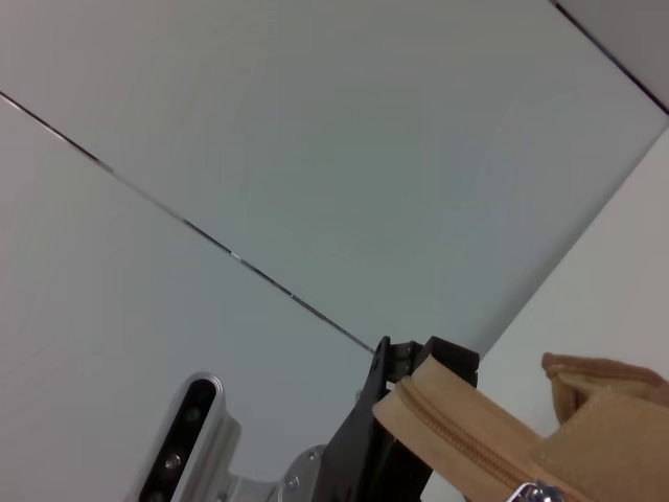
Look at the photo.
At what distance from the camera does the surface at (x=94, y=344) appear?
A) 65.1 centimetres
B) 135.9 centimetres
A
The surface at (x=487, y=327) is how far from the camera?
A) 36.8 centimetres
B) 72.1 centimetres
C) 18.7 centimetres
B
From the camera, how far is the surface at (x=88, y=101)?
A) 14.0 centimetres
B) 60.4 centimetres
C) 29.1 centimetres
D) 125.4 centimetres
B
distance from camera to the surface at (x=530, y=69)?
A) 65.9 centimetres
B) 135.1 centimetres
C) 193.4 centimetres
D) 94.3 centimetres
A
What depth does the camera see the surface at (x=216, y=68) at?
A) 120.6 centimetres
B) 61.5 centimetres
B
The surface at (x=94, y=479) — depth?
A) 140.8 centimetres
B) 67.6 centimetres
B
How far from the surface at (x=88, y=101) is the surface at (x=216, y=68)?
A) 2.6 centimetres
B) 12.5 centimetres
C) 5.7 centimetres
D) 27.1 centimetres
B
